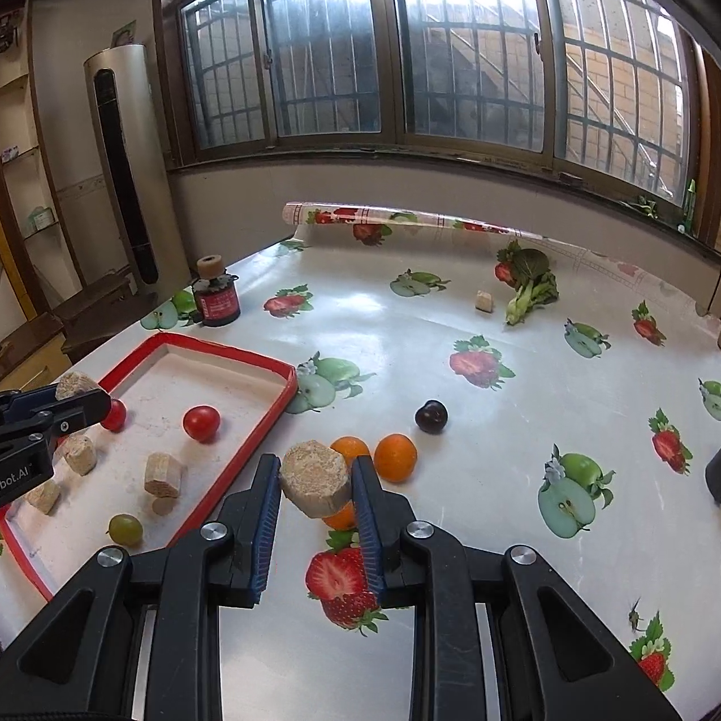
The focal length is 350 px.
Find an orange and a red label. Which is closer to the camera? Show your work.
Orange: pixel (396, 454), depth: about 24.2 cm
Red label: pixel (217, 306), depth: about 43.7 cm
Depths: 24.2 < 43.7
Closer to the camera: orange
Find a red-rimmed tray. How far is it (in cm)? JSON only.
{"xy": [173, 372], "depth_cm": 38.4}
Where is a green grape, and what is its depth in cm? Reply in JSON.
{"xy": [126, 530], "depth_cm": 21.6}
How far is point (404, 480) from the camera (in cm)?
25.7
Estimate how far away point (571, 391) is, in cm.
30.4
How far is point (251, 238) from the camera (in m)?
1.78
